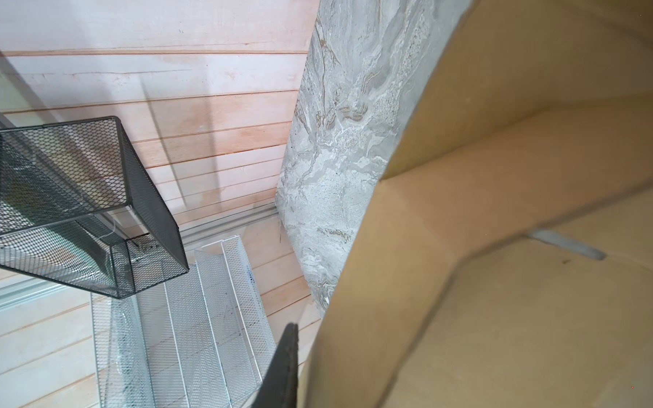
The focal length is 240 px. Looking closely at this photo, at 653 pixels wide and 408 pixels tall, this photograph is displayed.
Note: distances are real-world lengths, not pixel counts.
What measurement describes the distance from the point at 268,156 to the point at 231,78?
8.63 inches

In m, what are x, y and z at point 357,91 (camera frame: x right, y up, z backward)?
(0.036, 0.125, -0.286)

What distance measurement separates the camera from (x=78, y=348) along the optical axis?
1.744 ft

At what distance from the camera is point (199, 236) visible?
67.0cm

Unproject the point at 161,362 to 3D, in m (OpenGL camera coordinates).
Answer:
(-0.375, -0.336, -0.543)

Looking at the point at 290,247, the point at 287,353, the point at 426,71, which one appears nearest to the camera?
the point at 287,353

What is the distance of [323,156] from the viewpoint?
0.407 m

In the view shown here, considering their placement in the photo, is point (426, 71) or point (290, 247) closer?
point (426, 71)

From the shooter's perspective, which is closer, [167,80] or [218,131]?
[167,80]

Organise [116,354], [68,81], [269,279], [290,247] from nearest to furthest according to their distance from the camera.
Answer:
1. [68,81]
2. [116,354]
3. [269,279]
4. [290,247]

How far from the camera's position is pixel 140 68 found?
290 mm

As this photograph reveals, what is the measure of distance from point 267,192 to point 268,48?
413mm

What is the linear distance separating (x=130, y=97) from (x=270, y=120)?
220 mm

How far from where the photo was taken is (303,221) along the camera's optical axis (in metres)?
0.577

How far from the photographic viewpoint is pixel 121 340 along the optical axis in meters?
0.498

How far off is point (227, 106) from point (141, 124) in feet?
0.426

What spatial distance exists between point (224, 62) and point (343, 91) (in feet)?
0.572

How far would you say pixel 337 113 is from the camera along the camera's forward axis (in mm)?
337

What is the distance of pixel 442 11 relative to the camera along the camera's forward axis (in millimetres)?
182

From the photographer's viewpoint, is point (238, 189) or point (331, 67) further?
point (238, 189)

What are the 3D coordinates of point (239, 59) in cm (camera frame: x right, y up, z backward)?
(-12.5, 19.3, -33.8)

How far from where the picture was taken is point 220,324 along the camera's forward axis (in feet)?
1.978

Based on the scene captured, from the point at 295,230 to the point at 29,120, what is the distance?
494mm
